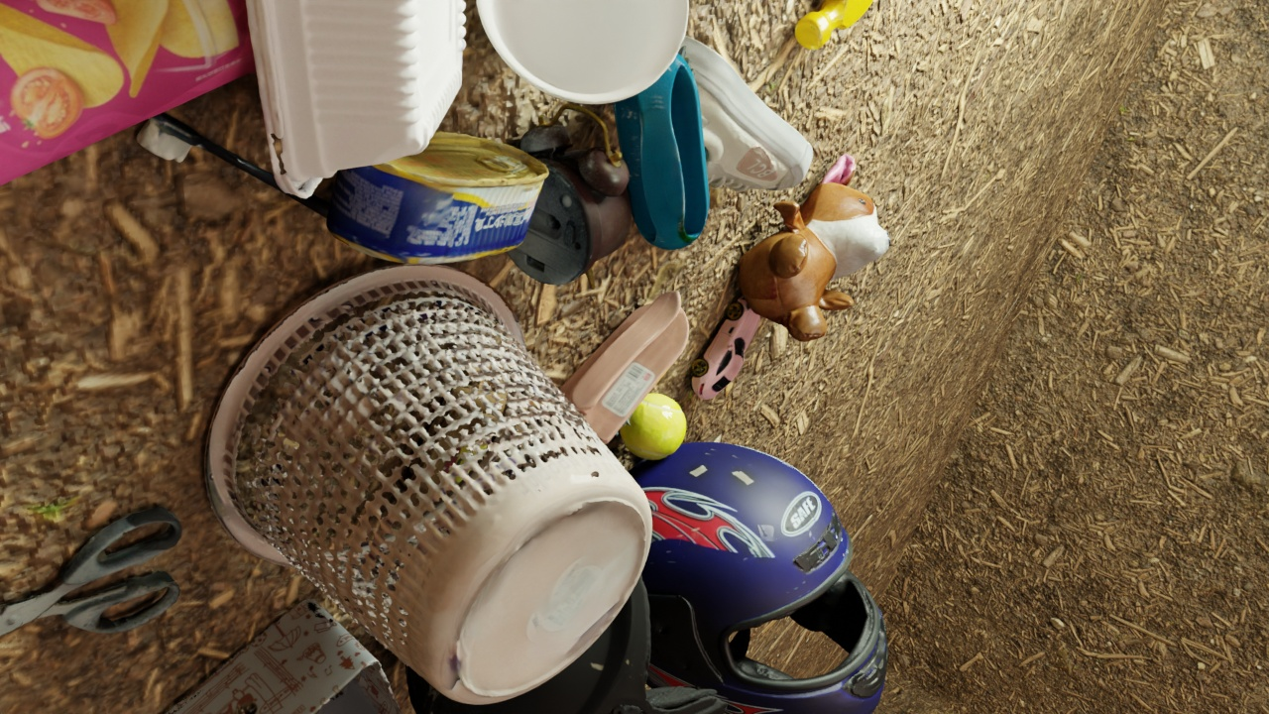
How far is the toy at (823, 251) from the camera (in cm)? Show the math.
Edge pixels: (845, 179), (758, 315)
True size ≈ 17.0 cm
Apparent size = √((845 − 758)² + (315 − 179)²) = 161 px
Focal length ≈ 910 px
Depth = focal length × true size / apparent size = 910 × 17.0 / 161 = 96.1 cm
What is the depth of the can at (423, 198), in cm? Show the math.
Edge pixels: (331, 195), (539, 195)
True size ≈ 11.6 cm
Apparent size = 539 − 331 = 208 px
Depth = focal length × true size / apparent size = 910 × 11.6 / 208 = 50.8 cm
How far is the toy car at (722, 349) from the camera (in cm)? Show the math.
Edge pixels: (751, 309), (698, 397)
True size ≈ 11.1 cm
Apparent size = √((751 − 698)² + (397 − 309)²) = 103 px
Depth = focal length × true size / apparent size = 910 × 11.1 / 103 = 98.1 cm
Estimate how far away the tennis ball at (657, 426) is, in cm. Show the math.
Edge pixels: (677, 402), (637, 456)
True size ≈ 6.7 cm
Apparent size = √((677 − 637)² + (456 − 402)²) = 67 px
Depth = focal length × true size / apparent size = 910 × 6.7 / 67 = 91.0 cm
